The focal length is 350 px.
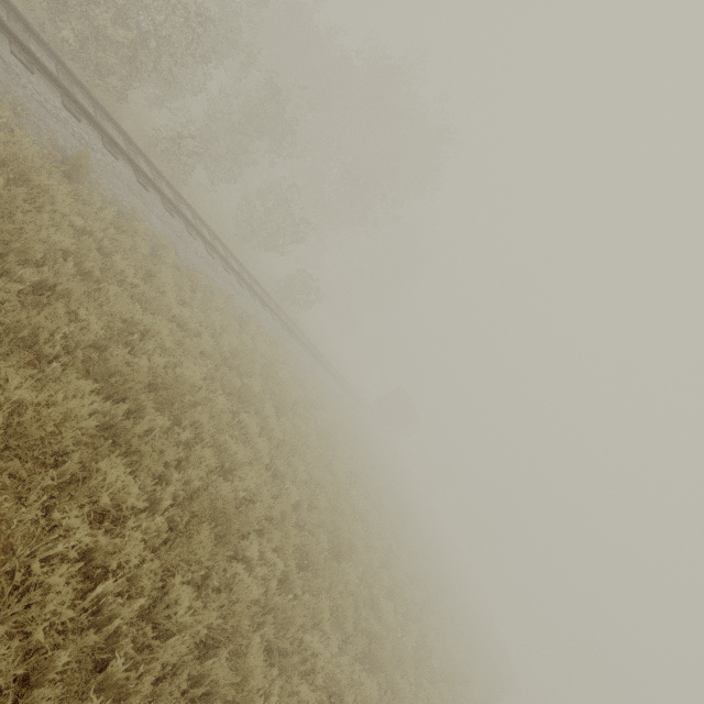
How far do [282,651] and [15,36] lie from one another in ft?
39.1

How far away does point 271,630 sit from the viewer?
5051mm

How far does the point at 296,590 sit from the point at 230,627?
7.50 feet

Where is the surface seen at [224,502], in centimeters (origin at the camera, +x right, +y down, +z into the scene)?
(-195, 230, 540)

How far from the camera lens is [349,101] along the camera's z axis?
26703 millimetres

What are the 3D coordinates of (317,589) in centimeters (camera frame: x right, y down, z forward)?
(-66, 451, 670)

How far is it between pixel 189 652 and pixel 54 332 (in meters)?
4.12

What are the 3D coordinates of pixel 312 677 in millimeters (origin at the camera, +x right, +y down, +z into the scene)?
(-577, 4805, 5203)

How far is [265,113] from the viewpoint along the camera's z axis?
16.6 meters

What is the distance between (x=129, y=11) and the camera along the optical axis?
411 inches

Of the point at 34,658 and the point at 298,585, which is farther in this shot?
the point at 298,585

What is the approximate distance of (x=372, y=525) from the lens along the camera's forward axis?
12.7m

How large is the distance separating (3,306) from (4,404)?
150 centimetres

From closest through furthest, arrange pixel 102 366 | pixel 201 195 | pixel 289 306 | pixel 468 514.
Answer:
pixel 102 366, pixel 201 195, pixel 289 306, pixel 468 514

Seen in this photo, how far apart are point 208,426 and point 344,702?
16.0ft

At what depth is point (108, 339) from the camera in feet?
19.0

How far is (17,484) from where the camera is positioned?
10.9 feet

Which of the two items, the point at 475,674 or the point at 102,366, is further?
the point at 475,674

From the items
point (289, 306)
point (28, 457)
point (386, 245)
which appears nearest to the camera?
point (28, 457)

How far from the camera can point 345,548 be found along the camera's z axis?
8.94m

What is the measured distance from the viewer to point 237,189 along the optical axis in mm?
26344

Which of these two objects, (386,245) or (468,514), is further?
(468,514)
